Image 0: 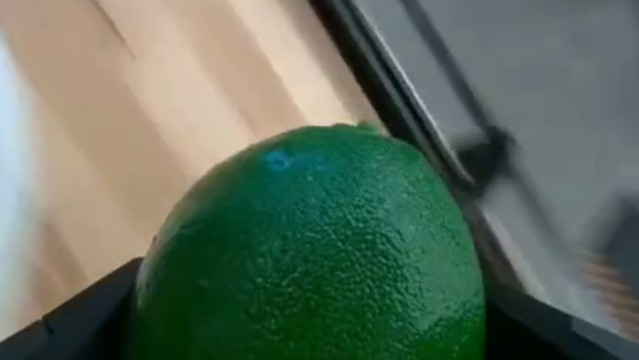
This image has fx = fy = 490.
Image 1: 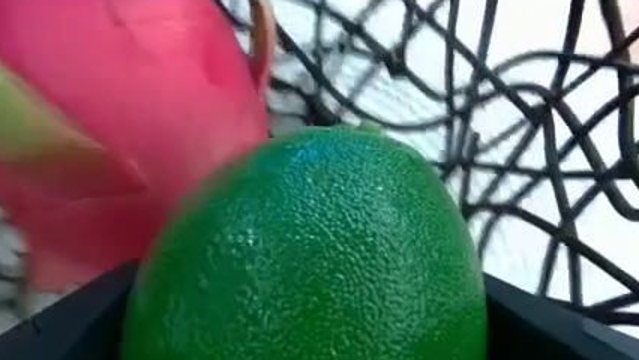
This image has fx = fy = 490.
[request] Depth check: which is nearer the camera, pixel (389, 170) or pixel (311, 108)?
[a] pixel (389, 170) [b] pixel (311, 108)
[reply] a
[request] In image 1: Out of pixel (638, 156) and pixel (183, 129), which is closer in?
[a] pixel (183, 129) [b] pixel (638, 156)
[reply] a
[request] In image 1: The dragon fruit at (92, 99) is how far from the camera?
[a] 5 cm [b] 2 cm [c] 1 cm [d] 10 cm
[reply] d
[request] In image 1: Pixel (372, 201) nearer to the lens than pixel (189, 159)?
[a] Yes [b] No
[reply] a
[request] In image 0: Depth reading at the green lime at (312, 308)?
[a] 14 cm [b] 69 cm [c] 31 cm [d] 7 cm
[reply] d
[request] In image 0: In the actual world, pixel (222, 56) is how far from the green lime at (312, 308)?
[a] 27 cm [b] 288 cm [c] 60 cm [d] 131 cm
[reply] a
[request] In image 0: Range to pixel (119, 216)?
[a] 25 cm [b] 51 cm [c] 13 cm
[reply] a
